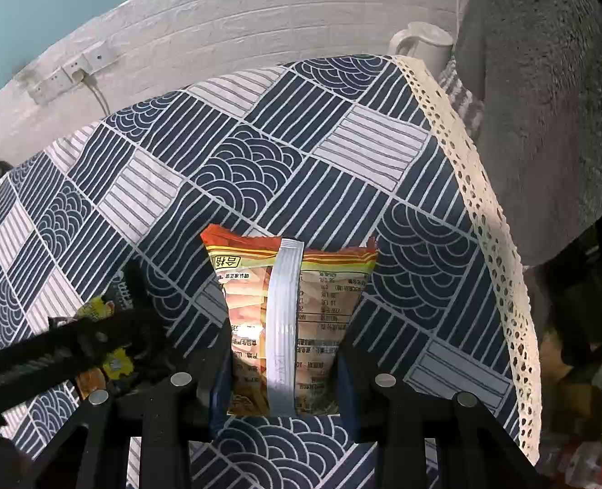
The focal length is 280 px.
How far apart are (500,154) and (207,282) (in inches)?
9.40

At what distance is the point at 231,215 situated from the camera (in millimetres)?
209

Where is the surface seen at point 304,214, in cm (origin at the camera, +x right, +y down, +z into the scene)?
(0.3, -2.2, 20.4)

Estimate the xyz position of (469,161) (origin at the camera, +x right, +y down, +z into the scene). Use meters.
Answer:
(0.134, -0.067, 0.188)

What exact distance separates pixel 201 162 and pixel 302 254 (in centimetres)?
16.5

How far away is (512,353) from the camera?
0.138 m

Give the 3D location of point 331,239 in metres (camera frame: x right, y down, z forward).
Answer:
(0.021, -0.004, 0.196)

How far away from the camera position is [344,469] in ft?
0.435

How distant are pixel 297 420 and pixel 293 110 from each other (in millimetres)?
246

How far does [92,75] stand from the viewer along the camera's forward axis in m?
0.530

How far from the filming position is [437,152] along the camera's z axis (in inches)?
7.74

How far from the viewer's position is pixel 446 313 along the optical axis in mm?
163

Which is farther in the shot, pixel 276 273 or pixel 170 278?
pixel 170 278

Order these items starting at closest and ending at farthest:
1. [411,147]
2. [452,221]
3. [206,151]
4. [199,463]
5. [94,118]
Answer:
[199,463]
[452,221]
[411,147]
[206,151]
[94,118]

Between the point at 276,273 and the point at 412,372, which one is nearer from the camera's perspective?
the point at 276,273

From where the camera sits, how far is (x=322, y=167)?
214mm

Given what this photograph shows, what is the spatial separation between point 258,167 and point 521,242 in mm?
214

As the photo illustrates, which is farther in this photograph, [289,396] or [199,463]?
[199,463]

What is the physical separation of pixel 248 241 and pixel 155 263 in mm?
131

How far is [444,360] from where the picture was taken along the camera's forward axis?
154mm

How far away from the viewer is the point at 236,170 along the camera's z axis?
0.220 m

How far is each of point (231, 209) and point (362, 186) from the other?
3.97 inches

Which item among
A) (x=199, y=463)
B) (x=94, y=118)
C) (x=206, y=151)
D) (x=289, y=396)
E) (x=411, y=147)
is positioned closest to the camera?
(x=289, y=396)
